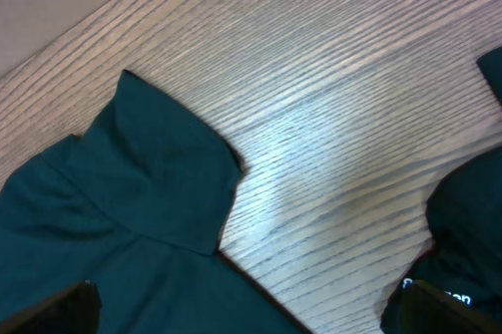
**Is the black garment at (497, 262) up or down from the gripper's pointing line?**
Down.

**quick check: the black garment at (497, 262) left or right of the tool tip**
Right.

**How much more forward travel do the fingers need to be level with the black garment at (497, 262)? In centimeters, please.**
11.4 cm.

